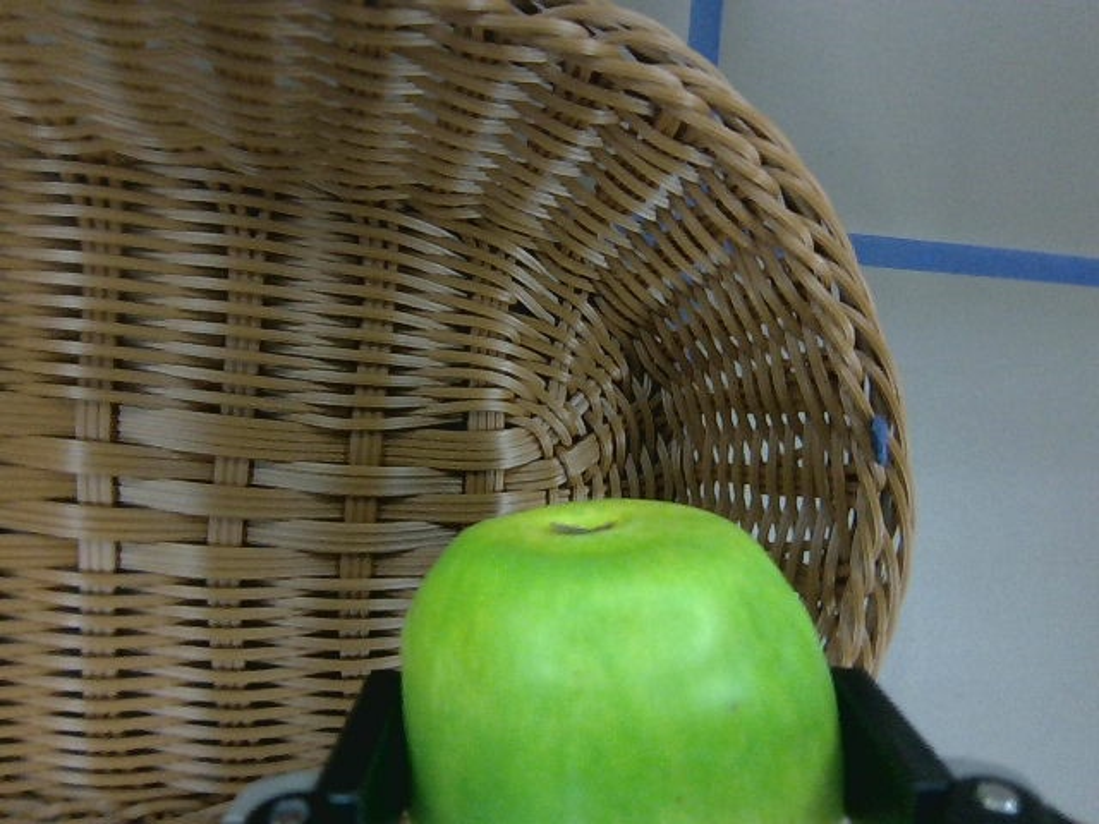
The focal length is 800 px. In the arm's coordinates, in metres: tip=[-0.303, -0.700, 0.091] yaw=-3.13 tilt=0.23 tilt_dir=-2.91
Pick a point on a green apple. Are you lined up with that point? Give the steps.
Green apple: at (617, 672)
Spot straight below the gripper: (611, 699)
Gap right in the picture ≈ -0.008 m
Gap up in the picture ≈ 0.018 m
Picture right, in the arm's axes = (cos(yaw), sin(yaw)) = (cos(-3.13), sin(-3.13)) = (-1.000, -0.012)
Picture up, in the arm's axes = (-sin(yaw), cos(yaw)) = (0.012, -1.000)
Move = gap right × picture right + gap up × picture up = -0.008 × (-1.000, -0.012) + 0.018 × (0.012, -1.000) = (0.008, -0.018) m
Target = tip + move = (-0.303, -0.700) + (0.008, -0.018) = (-0.295, -0.718) m
Distance to move = √(0.008² + (-0.018)²) = 0.01970 m
Lined up (within 0.02 m)? 0.01970 < 0.02, so yes
